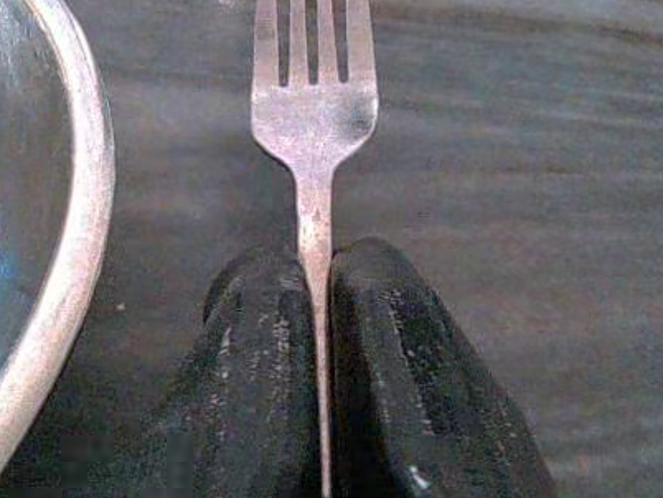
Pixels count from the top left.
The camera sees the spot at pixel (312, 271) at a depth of 10.8 centimetres.
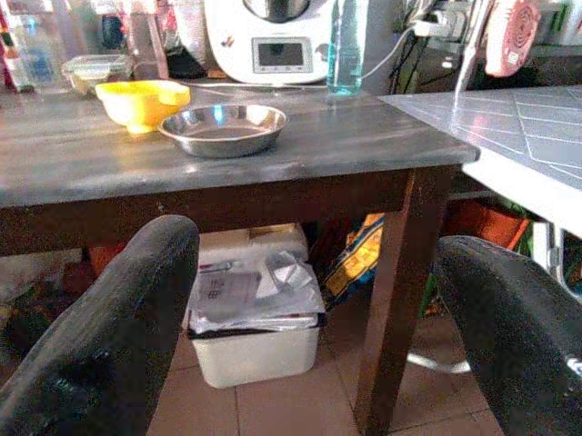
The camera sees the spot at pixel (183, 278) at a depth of 8.8 centimetres.
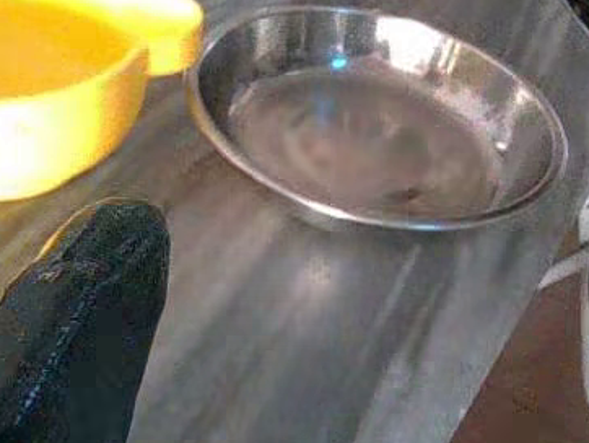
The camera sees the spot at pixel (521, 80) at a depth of 30.9 centimetres.
